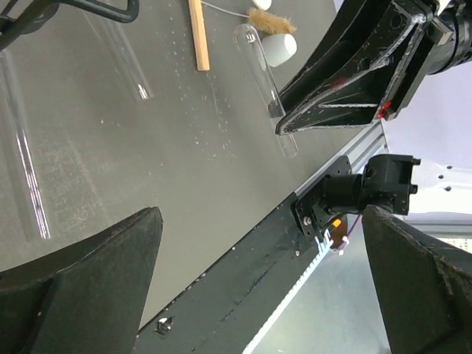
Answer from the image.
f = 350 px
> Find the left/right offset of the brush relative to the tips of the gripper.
0.015 metres to the right
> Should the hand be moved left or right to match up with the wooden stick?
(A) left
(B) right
A
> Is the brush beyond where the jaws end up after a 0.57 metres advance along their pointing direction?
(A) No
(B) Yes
A
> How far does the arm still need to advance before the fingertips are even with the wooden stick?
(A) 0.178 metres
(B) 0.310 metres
B
